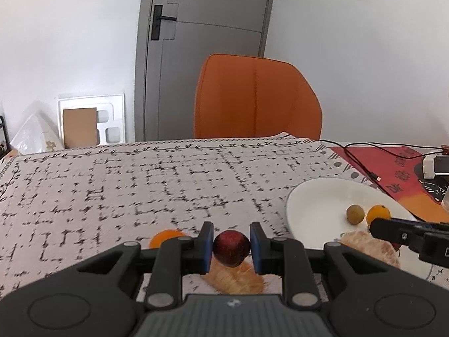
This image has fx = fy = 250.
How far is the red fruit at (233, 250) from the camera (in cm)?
13.2
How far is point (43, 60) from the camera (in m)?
1.09
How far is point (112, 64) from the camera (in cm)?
131.5
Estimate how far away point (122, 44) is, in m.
1.28
